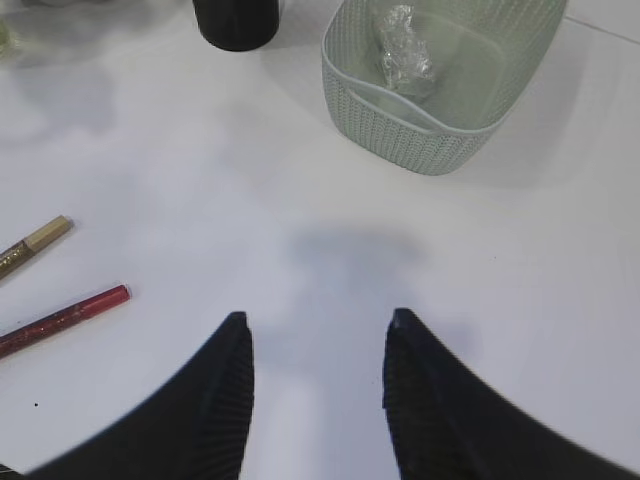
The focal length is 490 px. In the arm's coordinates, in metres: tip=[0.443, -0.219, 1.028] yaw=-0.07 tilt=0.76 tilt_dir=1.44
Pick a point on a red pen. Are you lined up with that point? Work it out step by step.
Red pen: at (21, 339)
Spot straight below the gripper: (292, 370)
Gap right in the image: about -0.190 m
Gap up in the image: about 0.025 m
Image right, in the arm's axes = (cos(yaw), sin(yaw)) = (cos(-0.07), sin(-0.07)) = (0.998, -0.070)
Image up, in the arm's axes = (-sin(yaw), cos(yaw)) = (0.070, 0.998)
Move = gap right * image right + gap up * image up = -0.190 * (0.998, -0.070) + 0.025 * (0.070, 0.998) = (-0.188, 0.038) m
Target = tip + move = (0.443, -0.219) + (-0.188, 0.038) = (0.255, -0.181) m
Length of the move = sqrt((-0.188)^2 + 0.038^2) = 0.192 m
Lined up (within 0.02 m)? 0.192 >= 0.02, so no
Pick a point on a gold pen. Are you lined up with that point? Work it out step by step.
Gold pen: at (14, 257)
Spot straight below the gripper: (292, 370)
Gap right in the image: about -0.208 m
Gap up in the image: about 0.086 m
Image right, in the arm's axes = (cos(yaw), sin(yaw)) = (cos(-0.07), sin(-0.07)) = (0.998, -0.070)
Image up, in the arm's axes = (-sin(yaw), cos(yaw)) = (0.070, 0.998)
Move = gap right * image right + gap up * image up = -0.208 * (0.998, -0.070) + 0.086 * (0.070, 0.998) = (-0.202, 0.100) m
Target = tip + move = (0.443, -0.219) + (-0.202, 0.100) = (0.241, -0.119) m
Length of the move = sqrt((-0.202)^2 + 0.100^2) = 0.225 m
Lined up (within 0.02 m)? 0.225 >= 0.02, so no
